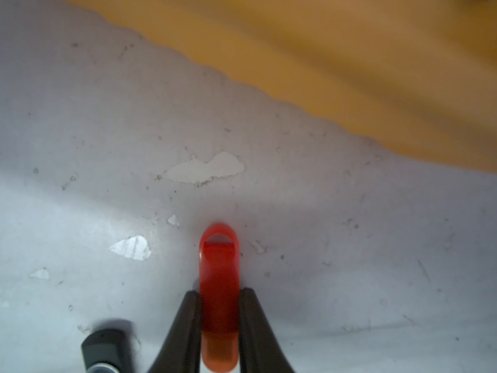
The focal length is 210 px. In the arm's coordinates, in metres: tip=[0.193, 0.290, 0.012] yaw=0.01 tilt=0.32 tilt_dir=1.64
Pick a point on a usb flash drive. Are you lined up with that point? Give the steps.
Usb flash drive: at (218, 284)
Spot straight below the gripper: (219, 302)
Error right in the image ≈ 0.000 m
Error up in the image ≈ 0.015 m
Image right, in the arm's axes = (cos(yaw), sin(yaw)) = (cos(0.01), sin(0.01)) = (1.000, 0.010)
Image up, in the arm's axes = (-sin(yaw), cos(yaw)) = (-0.010, 1.000)
Move = error right × image right + error up × image up = 0.000 × (1.000, 0.010) + 0.015 × (-0.010, 1.000) = (0.000, 0.015) m
Target = tip + move = (0.193, 0.290) + (0.000, 0.015) = (0.193, 0.305) m
Distance to move = √(0.000² + 0.015²) = 0.015 m
Lined up (within 0.02 m)? 0.015 < 0.02, so yes
